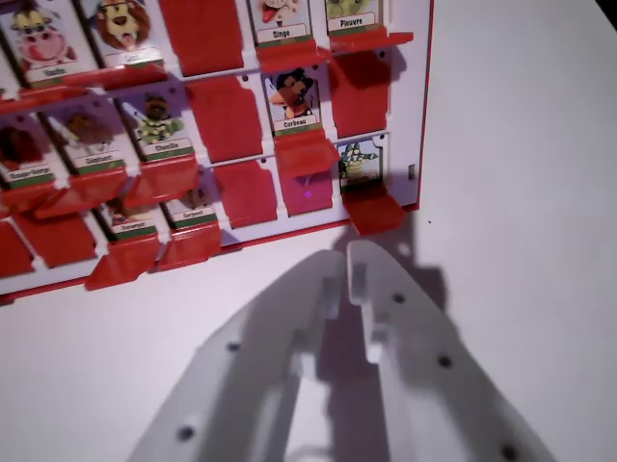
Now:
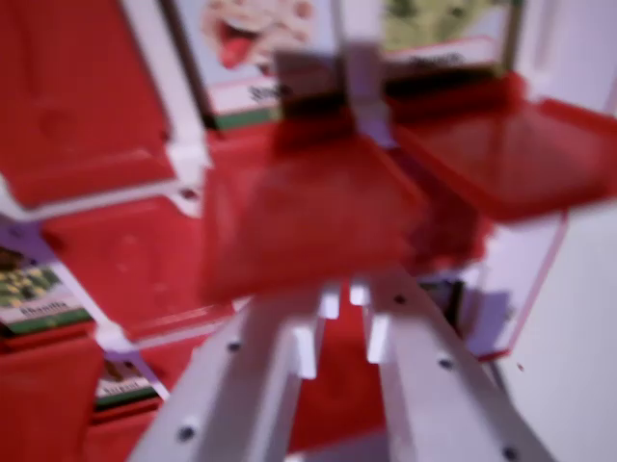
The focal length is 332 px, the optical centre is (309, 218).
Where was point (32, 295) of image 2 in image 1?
[163, 137]
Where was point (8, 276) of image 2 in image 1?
[155, 123]
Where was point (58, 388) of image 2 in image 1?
[180, 171]
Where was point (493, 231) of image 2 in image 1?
[388, 112]
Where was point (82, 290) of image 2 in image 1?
[195, 124]
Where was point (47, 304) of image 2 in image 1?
[168, 144]
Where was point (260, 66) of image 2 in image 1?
[278, 22]
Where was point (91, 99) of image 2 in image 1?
[217, 29]
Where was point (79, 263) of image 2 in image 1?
[197, 107]
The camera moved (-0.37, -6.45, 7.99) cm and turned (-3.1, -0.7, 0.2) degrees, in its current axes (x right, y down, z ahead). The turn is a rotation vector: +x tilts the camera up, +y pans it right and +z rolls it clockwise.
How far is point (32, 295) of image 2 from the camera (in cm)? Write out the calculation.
Same point in image 1: (163, 137)
Lens distortion: small
Corrected for the turn = (163, 137) rotated by (3.1, 0.7, -0.2) degrees = (165, 119)
Disparity in y = 119 - 295 = -176 px
Pixels from centre = 119 - 218 = -99 px
Depth = (focal length * move down - pixels from centre * move ahead) / disparity = (332 * (-6.45) - (-99) * 7.99) / (-176) = (-2141.4 - (-791.01)) / (-176) = -1350.39 / (-176) = 7.7 cm
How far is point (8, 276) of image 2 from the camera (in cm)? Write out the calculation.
Same point in image 1: (155, 123)
Lens distortion: small
Corrected for the turn = (155, 123) rotated by (3.1, 0.7, -0.2) degrees = (157, 104)
Disparity in y = 104 - 276 = -172 px
Pixels from centre = 104 - 218 = -114 px
Depth = (focal length * move down - pixels from centre * move ahead) / disparity = (332 * (-6.45) - (-114) * 7.99) / (-172) = (-2141.4 - (-910.86)) / (-172) = -1230.54 / (-172) = 7.2 cm
